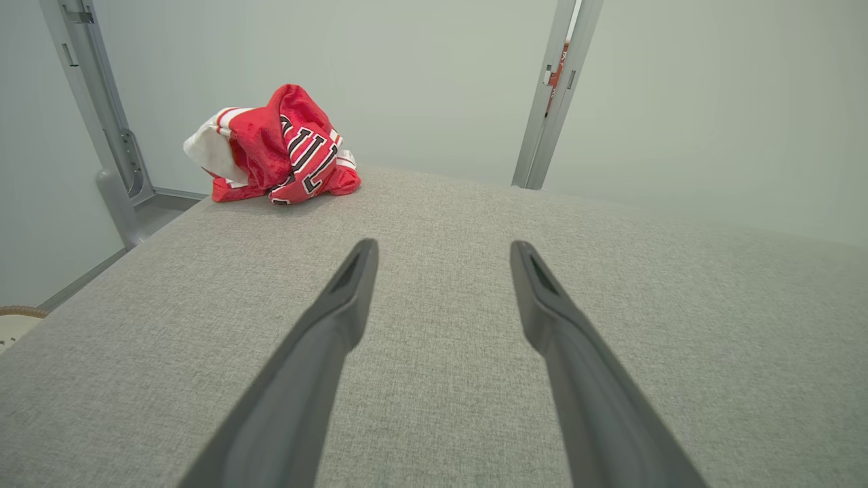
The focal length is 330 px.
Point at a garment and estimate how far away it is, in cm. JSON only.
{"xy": [269, 153], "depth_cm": 31.2}
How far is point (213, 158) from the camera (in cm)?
31.7
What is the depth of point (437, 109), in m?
0.708
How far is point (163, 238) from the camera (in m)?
0.304
